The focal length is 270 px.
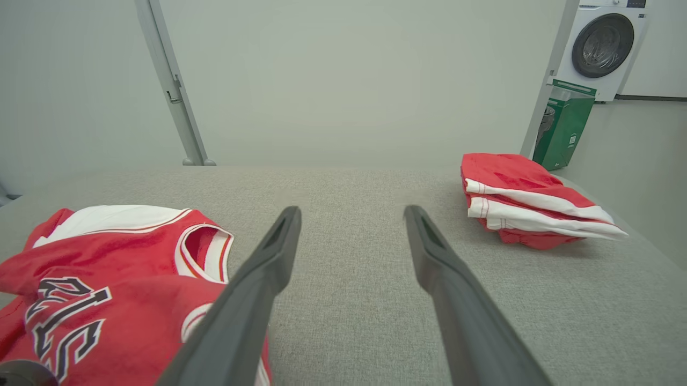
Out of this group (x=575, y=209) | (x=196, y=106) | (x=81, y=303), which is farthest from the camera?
(x=196, y=106)

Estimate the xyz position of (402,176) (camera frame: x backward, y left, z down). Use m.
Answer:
(-0.420, -0.092, -0.024)

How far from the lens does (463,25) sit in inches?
22.55

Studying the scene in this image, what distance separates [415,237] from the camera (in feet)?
0.301

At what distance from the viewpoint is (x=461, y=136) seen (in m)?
0.693

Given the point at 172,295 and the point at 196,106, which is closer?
the point at 172,295

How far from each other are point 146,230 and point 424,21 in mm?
643

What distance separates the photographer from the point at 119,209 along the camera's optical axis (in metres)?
0.313

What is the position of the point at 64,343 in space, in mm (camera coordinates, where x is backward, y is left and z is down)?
(-156, 175, 95)

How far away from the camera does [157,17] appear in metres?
0.628

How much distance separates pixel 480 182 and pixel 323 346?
21.6 centimetres

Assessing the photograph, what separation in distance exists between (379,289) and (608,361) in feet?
0.571

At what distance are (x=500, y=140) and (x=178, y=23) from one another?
85.4cm

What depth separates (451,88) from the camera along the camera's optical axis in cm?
63.8

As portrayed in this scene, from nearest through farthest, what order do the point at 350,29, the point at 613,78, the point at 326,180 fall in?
the point at 326,180 → the point at 350,29 → the point at 613,78

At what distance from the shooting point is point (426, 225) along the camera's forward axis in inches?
3.60

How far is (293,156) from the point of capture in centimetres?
77.6

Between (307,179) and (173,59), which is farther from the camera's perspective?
(173,59)

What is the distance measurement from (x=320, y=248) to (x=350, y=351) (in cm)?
10.9

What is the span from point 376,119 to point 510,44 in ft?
1.104

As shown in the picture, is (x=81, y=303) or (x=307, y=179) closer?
(x=81, y=303)

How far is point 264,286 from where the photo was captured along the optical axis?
75 mm

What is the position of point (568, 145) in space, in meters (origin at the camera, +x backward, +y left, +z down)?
(-1.420, -1.221, -0.258)
